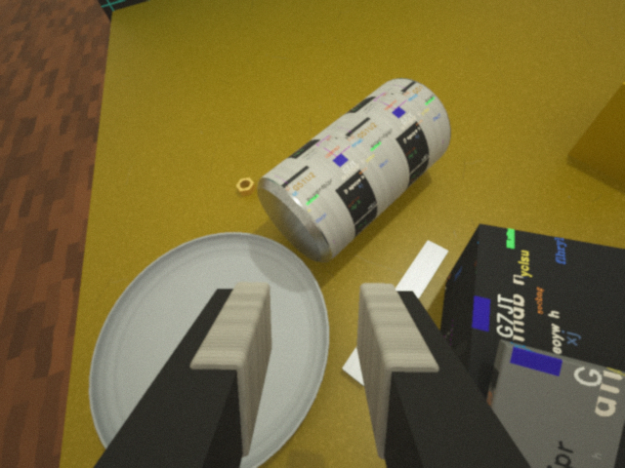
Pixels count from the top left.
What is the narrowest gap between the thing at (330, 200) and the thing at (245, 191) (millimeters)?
Approx. 39 millimeters.
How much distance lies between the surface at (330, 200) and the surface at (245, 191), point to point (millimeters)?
Approx. 105 millimeters.
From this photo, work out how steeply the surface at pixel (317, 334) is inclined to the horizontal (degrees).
Approx. 29°.
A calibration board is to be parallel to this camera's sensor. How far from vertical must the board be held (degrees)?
Approx. 58°.
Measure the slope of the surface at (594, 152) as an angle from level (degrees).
Approx. 90°.
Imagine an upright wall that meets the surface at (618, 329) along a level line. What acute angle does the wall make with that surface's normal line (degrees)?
Approx. 0°.
